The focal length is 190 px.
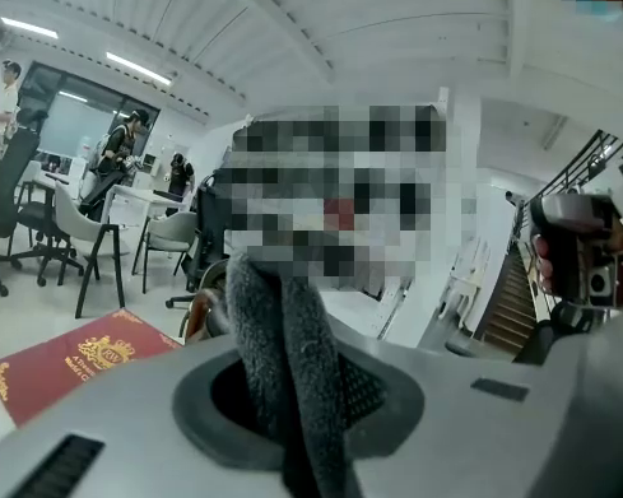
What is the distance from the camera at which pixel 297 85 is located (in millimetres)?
2241

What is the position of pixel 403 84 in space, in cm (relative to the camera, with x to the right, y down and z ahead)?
(108.0, -179.9, 162.7)

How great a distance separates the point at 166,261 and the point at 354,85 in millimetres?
3269

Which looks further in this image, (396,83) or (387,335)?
(396,83)

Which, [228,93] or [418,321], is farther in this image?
[228,93]

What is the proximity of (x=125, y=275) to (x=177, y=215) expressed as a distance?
885mm

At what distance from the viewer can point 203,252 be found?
123.5 cm

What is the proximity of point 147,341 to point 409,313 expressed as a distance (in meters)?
1.412

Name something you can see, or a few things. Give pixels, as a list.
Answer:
- dark grey fuzzy cloth (284, 355)

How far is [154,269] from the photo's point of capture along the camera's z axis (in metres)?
1.725

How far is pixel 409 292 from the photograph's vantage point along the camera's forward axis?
4.133 feet

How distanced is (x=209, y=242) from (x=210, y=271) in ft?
0.924

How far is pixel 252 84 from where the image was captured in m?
2.373

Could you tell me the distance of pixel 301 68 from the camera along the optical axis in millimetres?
1860

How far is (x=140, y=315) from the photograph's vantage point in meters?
1.058

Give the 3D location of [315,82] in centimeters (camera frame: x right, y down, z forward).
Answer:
(10.6, -227.0, 208.4)

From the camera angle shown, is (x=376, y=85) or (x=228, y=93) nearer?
(x=376, y=85)

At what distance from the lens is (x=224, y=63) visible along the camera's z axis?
189.5cm
